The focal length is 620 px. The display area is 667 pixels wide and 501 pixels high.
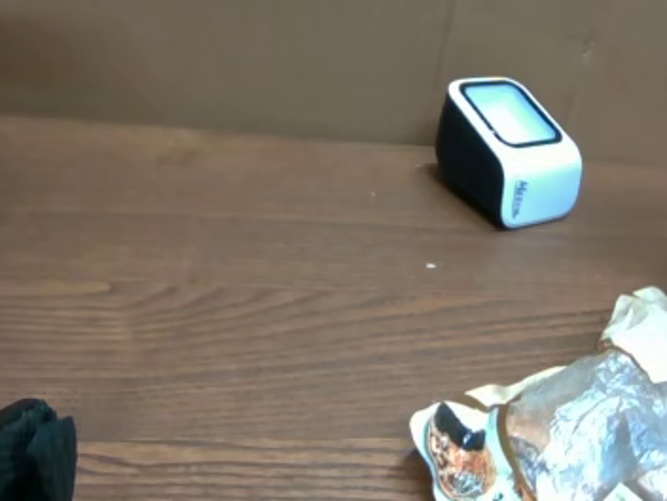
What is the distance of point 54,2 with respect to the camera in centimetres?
55.5

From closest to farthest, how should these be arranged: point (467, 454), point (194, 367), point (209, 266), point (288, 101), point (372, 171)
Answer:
1. point (467, 454)
2. point (194, 367)
3. point (209, 266)
4. point (372, 171)
5. point (288, 101)

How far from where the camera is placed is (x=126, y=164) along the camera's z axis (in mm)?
536

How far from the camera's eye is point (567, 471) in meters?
0.272

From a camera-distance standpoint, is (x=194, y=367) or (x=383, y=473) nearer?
(x=383, y=473)

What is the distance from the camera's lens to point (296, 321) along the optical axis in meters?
0.383

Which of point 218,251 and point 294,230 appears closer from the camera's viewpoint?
point 218,251

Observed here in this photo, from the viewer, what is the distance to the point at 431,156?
2.029ft

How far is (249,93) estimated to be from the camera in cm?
60.7

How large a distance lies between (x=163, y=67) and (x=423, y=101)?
25.7 cm

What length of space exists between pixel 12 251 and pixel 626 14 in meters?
0.570

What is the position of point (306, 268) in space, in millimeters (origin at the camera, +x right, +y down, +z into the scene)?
(-19, 12, 431)

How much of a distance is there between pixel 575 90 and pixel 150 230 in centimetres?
44.1

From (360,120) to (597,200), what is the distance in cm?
24.5

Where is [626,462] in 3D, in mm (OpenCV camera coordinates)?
(129, 93, 270)

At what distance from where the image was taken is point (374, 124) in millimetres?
628

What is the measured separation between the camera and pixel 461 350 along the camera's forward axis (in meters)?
0.377

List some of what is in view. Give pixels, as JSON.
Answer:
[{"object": "clear foil packet", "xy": [582, 446]}]
